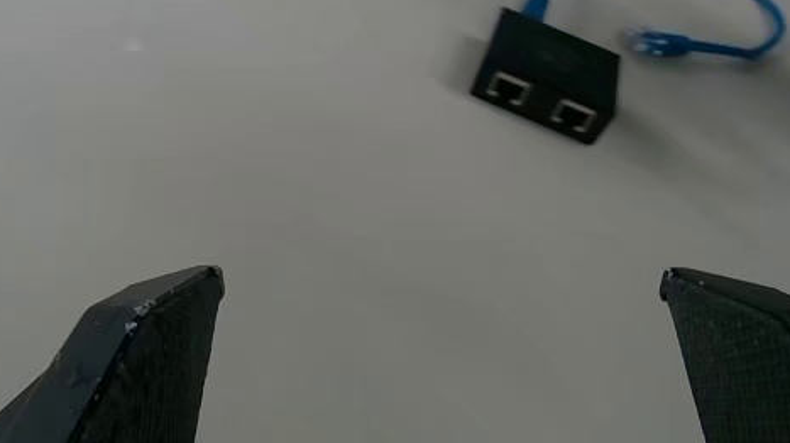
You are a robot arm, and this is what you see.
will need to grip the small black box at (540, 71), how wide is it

0.049 metres

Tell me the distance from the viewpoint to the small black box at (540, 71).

0.235 metres

